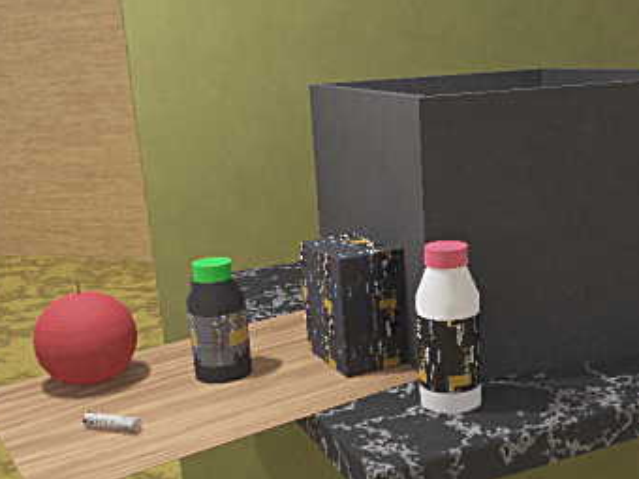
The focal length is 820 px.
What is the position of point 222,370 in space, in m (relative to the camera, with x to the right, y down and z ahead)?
(-0.078, 0.106, 0.663)

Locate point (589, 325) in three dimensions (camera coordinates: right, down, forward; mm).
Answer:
(216, 69, 644)

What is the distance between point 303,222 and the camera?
124.3 centimetres

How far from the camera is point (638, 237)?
63.7 cm

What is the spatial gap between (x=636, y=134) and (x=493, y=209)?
12.7 cm

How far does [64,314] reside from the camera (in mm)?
655

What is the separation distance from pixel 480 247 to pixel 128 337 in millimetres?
292

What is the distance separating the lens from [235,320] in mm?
660

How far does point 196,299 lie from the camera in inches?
25.83

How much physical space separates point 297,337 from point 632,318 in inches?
11.68

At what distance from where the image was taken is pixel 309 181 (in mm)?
1234

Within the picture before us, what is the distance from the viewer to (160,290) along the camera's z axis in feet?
3.886

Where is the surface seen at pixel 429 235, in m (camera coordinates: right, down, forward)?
(0.081, -0.003, 0.600)

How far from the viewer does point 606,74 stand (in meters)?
0.861

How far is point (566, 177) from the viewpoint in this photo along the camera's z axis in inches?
24.15
